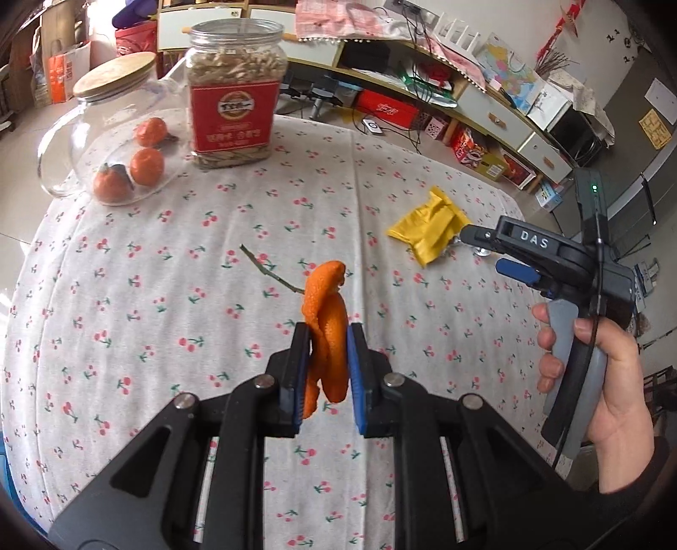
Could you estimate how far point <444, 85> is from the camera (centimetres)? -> 85.0
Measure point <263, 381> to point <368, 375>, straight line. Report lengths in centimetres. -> 3.3
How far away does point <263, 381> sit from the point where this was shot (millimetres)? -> 74
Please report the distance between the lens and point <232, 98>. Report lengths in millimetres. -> 181
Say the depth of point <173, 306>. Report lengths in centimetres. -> 17.3
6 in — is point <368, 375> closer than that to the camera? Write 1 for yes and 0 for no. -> 1
